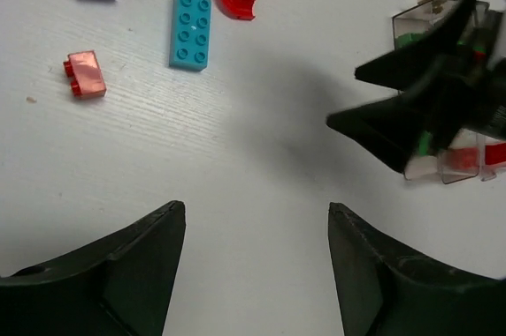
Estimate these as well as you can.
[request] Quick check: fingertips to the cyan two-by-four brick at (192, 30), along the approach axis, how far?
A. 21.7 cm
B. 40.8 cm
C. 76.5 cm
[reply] A
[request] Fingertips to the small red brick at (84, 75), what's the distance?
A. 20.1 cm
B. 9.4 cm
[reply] A
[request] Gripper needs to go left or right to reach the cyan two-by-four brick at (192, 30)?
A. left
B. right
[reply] A
